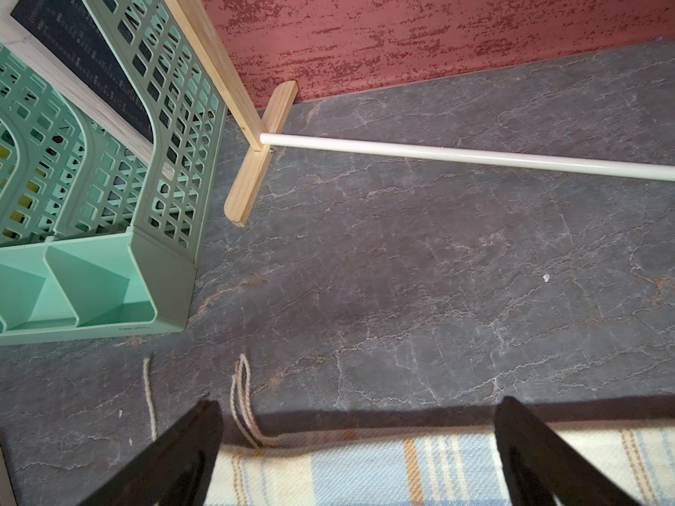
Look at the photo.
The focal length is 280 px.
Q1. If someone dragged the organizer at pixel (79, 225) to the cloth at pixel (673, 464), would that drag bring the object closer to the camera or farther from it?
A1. closer

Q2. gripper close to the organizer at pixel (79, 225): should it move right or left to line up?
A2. left

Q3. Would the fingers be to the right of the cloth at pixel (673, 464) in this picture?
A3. No

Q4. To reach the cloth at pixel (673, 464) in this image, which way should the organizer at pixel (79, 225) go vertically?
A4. down

